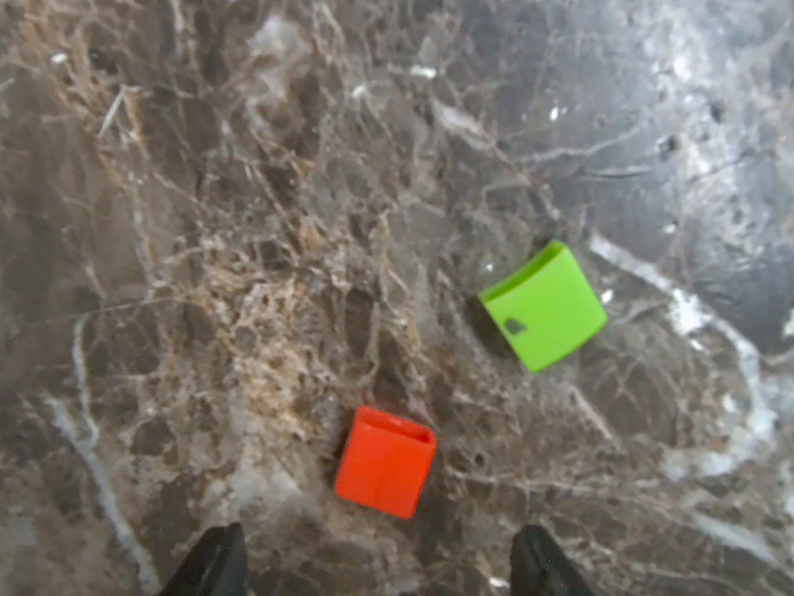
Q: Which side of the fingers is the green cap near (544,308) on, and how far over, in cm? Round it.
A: 3 right
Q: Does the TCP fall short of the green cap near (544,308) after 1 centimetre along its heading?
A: Yep.
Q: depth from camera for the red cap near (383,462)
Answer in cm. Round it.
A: 11
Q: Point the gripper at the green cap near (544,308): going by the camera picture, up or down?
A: up
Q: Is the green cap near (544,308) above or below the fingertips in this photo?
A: Above.
